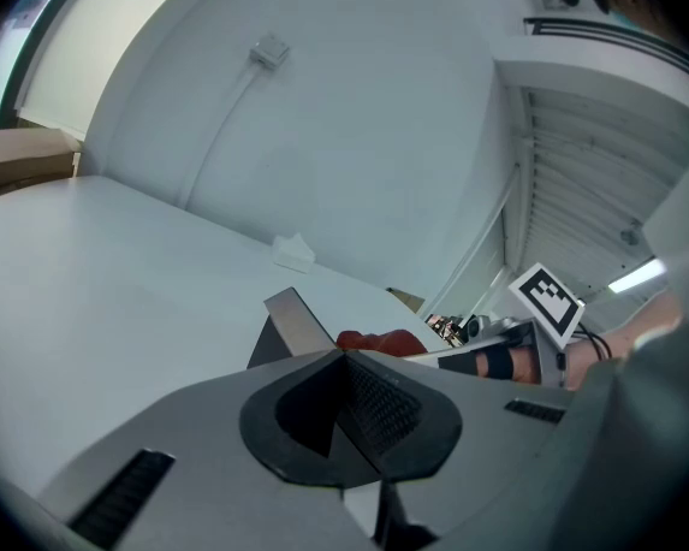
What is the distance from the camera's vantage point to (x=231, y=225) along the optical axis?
494mm

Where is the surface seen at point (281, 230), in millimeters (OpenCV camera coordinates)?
(-213, -153, 587)

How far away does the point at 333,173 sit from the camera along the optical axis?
1.852ft

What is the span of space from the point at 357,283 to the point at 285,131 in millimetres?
565

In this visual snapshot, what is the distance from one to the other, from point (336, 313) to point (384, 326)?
15.6 centimetres

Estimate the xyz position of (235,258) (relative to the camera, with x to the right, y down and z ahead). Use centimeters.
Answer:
(-23.3, -3.5, 34.9)

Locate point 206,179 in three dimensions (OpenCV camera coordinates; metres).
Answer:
(-0.384, -0.262, 0.390)

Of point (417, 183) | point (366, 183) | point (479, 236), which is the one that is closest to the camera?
point (366, 183)

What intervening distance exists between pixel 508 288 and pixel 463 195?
489.6cm

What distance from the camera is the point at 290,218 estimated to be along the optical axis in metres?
0.58

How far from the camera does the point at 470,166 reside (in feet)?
2.95

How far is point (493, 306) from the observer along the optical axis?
4067 millimetres

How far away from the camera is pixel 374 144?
567 mm

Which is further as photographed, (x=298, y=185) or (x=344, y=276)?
(x=344, y=276)

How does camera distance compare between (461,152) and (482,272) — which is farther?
(482,272)

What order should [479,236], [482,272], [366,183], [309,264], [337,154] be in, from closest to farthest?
[309,264], [337,154], [366,183], [479,236], [482,272]

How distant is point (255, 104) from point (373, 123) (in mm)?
393

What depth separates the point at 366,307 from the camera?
1.729 ft

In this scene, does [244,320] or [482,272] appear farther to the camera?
[482,272]

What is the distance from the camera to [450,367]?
106 mm

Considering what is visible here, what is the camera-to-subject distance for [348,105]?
0.44 m

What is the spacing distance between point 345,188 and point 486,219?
5.177ft

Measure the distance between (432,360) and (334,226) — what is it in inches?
24.73
